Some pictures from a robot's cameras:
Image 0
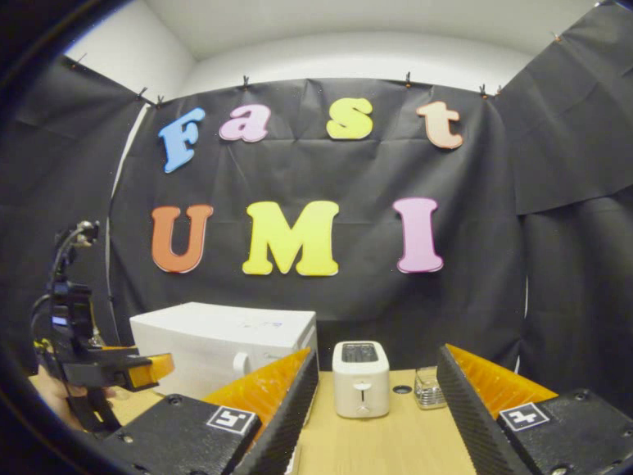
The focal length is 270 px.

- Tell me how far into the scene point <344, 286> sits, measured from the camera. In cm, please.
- about 91.3 centimeters
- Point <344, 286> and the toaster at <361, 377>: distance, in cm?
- about 46.4 centimeters
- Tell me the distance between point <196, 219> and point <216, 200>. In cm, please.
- about 12.8 centimeters
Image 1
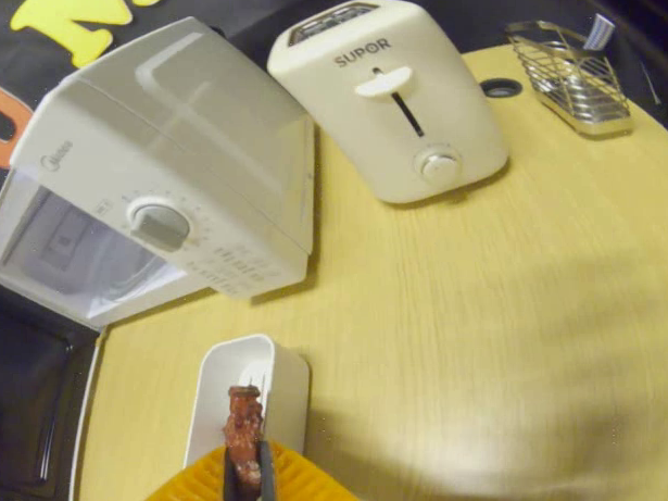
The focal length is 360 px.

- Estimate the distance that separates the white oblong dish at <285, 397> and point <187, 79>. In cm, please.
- about 25.3 centimeters
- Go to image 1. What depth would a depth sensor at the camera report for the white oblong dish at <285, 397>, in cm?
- about 18.4 centimeters
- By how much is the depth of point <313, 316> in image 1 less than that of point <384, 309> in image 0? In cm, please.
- 61.1 centimeters
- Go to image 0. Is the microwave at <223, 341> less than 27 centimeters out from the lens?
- no
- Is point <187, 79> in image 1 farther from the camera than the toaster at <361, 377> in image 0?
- no
